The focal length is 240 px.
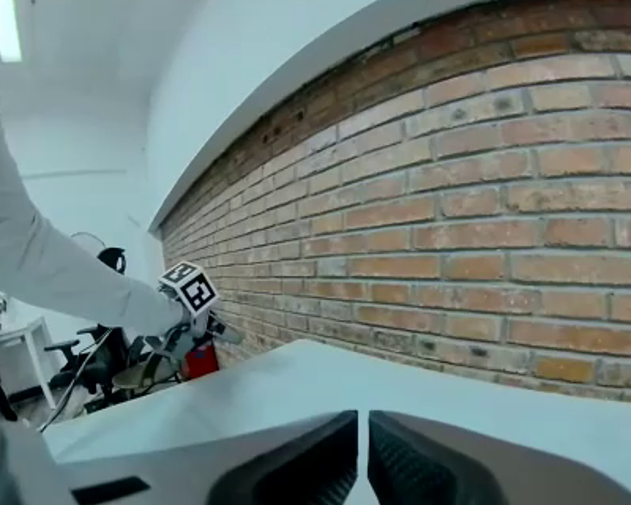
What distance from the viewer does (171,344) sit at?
1.266 feet

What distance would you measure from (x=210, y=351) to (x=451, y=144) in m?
1.697

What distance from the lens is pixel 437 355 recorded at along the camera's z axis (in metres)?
0.422

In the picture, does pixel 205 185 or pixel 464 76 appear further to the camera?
pixel 205 185

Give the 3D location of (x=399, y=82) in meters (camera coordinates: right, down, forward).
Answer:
(0.167, -0.382, 0.463)

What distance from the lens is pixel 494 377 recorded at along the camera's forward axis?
0.331 meters

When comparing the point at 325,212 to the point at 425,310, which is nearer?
the point at 425,310

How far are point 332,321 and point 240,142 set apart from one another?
821 millimetres

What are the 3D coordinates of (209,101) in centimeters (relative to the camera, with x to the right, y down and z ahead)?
(-43.7, -60.1, 89.4)

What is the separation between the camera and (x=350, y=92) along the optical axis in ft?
1.849

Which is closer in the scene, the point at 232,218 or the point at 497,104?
the point at 497,104

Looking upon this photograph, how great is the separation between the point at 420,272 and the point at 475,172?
22.0cm

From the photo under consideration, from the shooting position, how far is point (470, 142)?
366mm

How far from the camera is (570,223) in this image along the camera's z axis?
24.7 cm

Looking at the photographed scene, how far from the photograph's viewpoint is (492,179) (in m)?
0.341

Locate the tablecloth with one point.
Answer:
(526, 393)

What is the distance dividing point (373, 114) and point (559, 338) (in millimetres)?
598

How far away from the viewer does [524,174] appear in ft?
0.986
